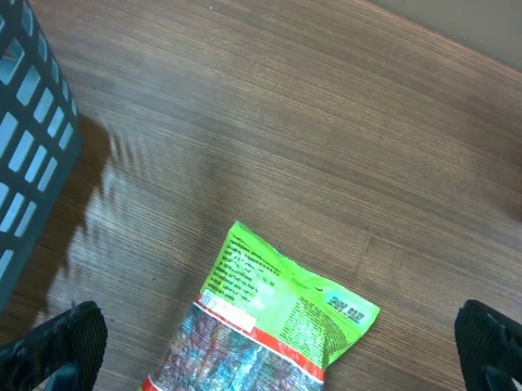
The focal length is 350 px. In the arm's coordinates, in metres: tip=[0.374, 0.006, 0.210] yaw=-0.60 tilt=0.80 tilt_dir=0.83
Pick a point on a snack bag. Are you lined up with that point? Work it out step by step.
Snack bag: pixel (275, 320)
Where the gripper would land if it went straight down: (244, 319)
Offset right in the image ≈ 0.023 m
Offset up in the image ≈ -0.002 m
Image right, in the arm's axes = (cos(yaw), sin(yaw)) = (cos(-0.60), sin(-0.60)) = (0.825, -0.565)
Image up, in the arm's axes = (-sin(yaw), cos(yaw)) = (0.565, 0.825)
Move = offset right × image right + offset up × image up = 0.023 × (0.825, -0.565) + (-0.002) × (0.565, 0.825) = (0.018, -0.015) m
Target = tip + move = (0.374, 0.006) + (0.018, -0.015) = (0.392, -0.009) m
Length of the move = √(0.018² + (-0.015)²) = 0.023 m
Lined up (within 0.02 m)? 0.023 ≥ 0.02, so no
